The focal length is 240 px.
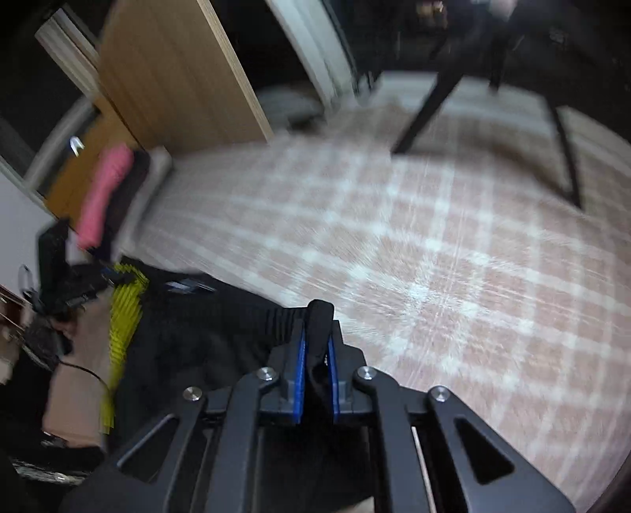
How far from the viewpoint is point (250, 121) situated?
30.2 centimetres

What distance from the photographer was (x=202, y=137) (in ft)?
1.259

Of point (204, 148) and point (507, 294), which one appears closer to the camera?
point (507, 294)

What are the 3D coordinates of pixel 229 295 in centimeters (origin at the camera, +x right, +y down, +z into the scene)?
(-7.4, 3.0, 20.8)

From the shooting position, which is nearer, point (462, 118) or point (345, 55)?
point (462, 118)

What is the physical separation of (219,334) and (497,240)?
0.242 m

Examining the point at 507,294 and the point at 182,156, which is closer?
the point at 507,294

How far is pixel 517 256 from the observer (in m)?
0.130

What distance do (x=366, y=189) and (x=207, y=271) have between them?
0.607 feet

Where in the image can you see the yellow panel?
(125, 311)

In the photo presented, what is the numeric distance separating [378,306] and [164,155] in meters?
0.519

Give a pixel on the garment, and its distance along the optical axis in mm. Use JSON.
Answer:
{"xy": [197, 339], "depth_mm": 203}

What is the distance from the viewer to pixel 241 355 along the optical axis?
0.185m

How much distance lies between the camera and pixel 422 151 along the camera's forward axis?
8.17 inches

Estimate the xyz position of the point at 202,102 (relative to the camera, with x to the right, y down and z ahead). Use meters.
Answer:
(-0.176, -0.259, 0.301)

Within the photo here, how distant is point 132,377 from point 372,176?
35.0cm

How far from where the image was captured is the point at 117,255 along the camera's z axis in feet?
1.199

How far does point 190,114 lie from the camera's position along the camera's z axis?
338mm

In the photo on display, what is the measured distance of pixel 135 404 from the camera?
7.44 inches
